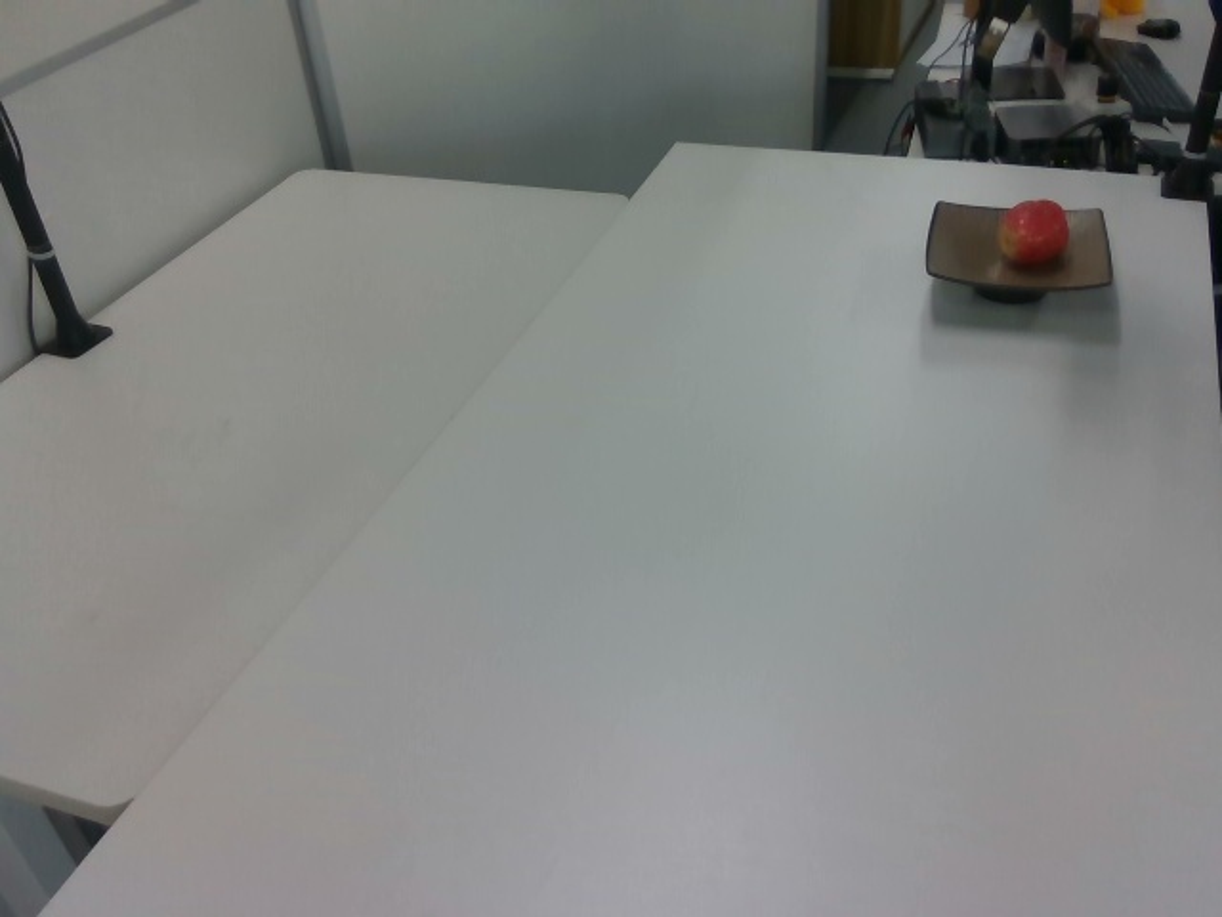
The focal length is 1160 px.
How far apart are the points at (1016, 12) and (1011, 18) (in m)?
0.007
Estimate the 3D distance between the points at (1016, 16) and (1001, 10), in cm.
1.5
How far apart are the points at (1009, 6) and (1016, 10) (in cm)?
0.8
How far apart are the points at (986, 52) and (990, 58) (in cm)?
0.9
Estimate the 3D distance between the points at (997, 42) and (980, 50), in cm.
1.7
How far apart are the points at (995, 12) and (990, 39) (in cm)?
2.5
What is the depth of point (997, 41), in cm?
114.2
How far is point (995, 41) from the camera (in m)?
1.143
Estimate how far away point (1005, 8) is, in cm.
111.3
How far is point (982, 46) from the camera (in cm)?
114.9
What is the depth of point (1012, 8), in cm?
111.3
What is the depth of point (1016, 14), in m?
1.111
